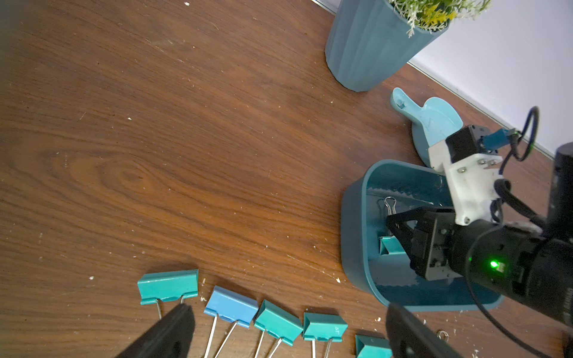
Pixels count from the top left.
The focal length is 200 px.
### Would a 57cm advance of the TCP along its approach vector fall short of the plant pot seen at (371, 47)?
no

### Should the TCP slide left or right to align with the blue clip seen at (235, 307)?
The blue clip seen at (235, 307)? left.

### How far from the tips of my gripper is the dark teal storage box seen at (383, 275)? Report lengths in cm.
Approximately 25.0cm.

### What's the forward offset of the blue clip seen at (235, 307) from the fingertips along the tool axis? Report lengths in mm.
Something like 77mm.

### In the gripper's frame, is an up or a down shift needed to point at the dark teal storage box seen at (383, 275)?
It's down in the gripper's frame.

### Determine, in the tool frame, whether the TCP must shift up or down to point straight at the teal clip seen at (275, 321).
In the tool frame, pointing straight at the teal clip seen at (275, 321) requires the gripper to move down.

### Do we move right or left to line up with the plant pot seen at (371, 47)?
The plant pot seen at (371, 47)? right.

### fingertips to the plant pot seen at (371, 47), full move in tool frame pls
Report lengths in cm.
It's 11.1cm right, 12.5cm up and 25.2cm forward in the gripper's frame.

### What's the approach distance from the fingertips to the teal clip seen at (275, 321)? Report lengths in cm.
Around 7.7cm forward.

